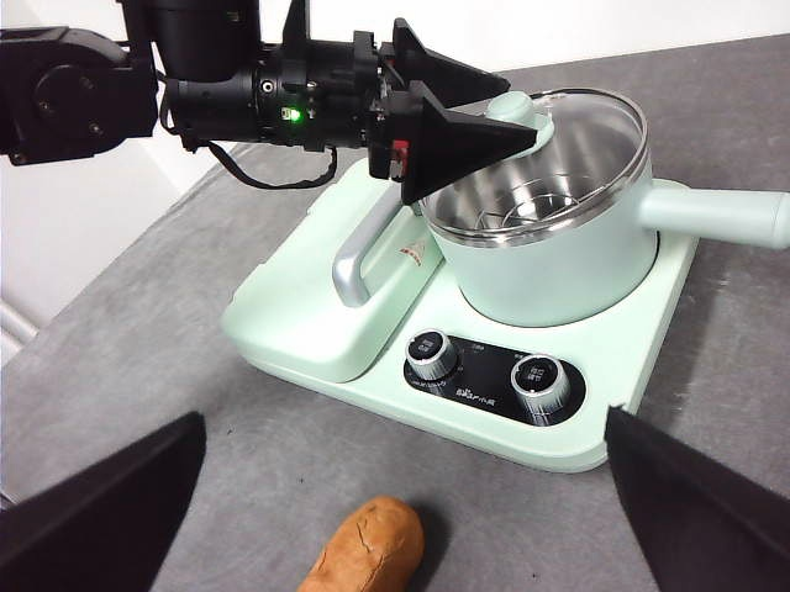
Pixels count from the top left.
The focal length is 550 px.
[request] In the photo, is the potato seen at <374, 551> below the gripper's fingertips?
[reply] yes
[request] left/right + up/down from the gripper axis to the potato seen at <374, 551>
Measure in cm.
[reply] left 1.9, down 19.5
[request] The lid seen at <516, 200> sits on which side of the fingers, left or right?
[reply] right
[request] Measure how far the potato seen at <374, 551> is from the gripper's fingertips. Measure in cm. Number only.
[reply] 24.9
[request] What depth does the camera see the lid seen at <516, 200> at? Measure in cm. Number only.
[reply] 43.1
